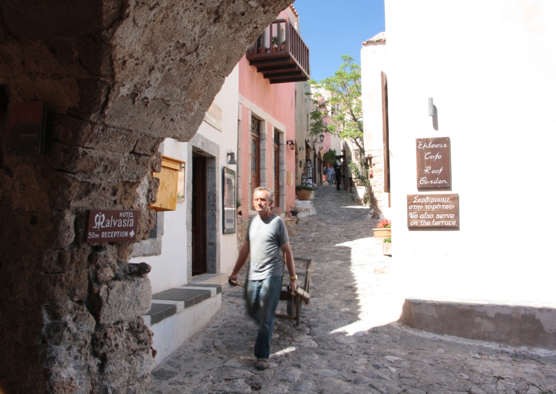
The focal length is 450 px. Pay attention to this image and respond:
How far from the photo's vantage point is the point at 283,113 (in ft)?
44.6

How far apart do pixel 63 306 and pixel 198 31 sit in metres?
1.51

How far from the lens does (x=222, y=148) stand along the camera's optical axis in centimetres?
767

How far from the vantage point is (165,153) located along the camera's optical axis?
17.4 feet

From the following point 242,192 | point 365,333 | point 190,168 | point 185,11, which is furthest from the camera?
point 242,192

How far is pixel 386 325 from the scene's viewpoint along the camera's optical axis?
5.11 meters

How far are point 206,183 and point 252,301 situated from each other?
375 centimetres

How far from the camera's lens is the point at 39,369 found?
84.7 inches

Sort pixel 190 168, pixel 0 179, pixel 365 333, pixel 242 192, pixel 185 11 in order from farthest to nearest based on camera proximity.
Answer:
pixel 242 192 → pixel 190 168 → pixel 365 333 → pixel 0 179 → pixel 185 11

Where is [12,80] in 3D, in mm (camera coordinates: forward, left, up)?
(2184, 1294, 566)

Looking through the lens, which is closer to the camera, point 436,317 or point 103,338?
point 103,338

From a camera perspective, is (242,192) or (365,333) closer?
(365,333)

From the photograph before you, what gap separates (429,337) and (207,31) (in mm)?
3890

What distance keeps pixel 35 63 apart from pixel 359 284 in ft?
20.2

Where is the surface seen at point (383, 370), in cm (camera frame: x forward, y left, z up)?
(375, -88, -145)

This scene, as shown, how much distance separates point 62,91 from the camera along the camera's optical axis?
2080mm

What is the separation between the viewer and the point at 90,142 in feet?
7.29

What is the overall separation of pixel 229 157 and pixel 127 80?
594cm

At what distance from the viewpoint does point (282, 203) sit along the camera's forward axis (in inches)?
526

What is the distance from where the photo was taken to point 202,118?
108 inches

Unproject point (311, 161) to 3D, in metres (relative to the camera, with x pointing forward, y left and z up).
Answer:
(24.56, -1.86, 1.93)

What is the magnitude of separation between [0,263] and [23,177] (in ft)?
1.56

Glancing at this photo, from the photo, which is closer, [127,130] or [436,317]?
[127,130]
